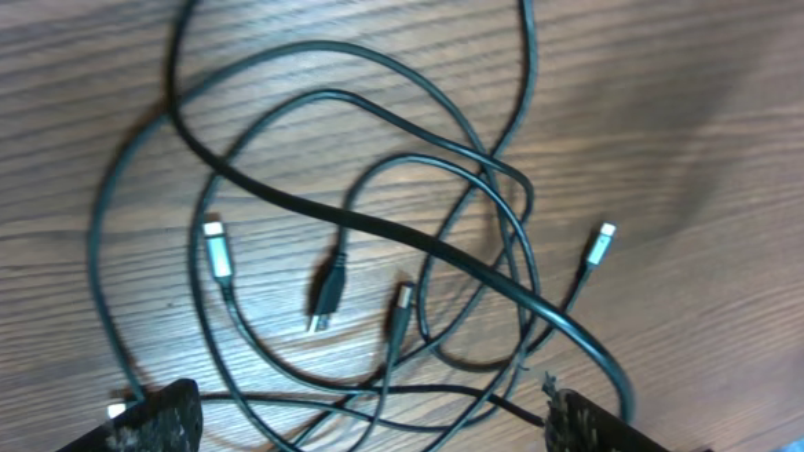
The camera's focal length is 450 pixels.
### Left of the end effector or right of it, where's the black plug near [329, 281]?
Left

### How far away along the pointing direction is the black plug near [329, 281] from the gripper fingertips, in centimeters? Round it. Don't use digits.
Fourteen centimetres

